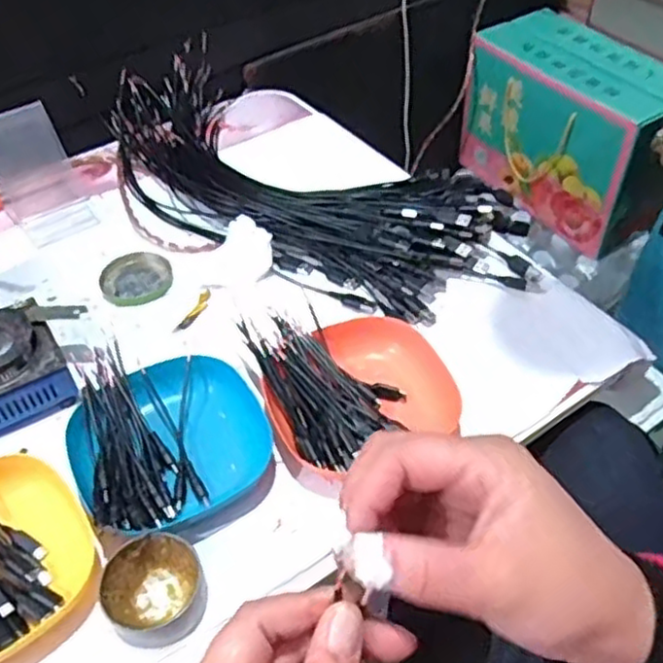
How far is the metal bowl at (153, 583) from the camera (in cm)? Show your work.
Edges: (153, 532), (152, 648)
Actual size ≈ 7.4 cm
Apparent size = √((153 − 152)² + (648 − 532)²) = 116 px
Focal length ≈ 710 px
Depth = focal length × actual size / apparent size = 710 × 7.4 / 116 = 45.3 cm
